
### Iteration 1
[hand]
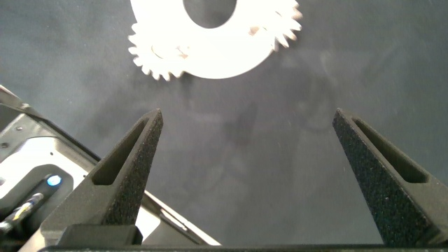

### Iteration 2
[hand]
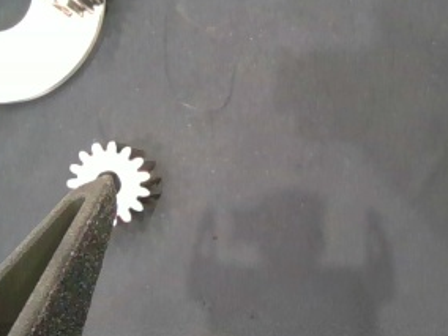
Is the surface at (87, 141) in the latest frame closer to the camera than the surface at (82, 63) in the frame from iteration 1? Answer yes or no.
No.

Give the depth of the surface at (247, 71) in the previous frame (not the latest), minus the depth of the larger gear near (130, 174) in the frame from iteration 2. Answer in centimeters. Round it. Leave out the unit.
-10

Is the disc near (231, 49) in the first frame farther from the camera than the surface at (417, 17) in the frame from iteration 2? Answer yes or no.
No.

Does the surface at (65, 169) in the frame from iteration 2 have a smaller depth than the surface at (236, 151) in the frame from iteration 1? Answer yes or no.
No.

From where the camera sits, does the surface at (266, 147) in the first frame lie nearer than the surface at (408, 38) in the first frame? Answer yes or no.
No.

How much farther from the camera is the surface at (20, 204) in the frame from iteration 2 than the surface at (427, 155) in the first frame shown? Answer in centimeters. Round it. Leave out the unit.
9

